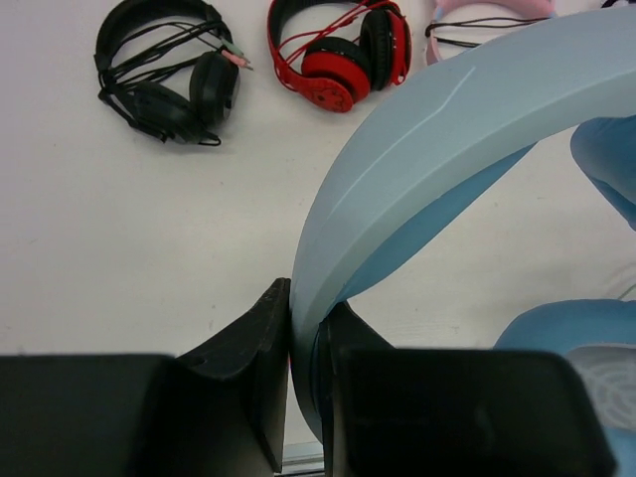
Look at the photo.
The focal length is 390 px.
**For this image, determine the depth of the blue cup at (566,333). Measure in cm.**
17.3 cm

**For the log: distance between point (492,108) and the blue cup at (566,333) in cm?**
14.3 cm

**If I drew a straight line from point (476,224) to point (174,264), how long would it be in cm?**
38.3 cm

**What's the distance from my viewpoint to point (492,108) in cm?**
7.2 cm

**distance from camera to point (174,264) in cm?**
47.2 cm

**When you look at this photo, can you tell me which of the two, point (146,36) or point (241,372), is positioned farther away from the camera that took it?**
point (146,36)

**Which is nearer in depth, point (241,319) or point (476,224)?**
point (241,319)

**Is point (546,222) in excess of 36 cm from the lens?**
yep

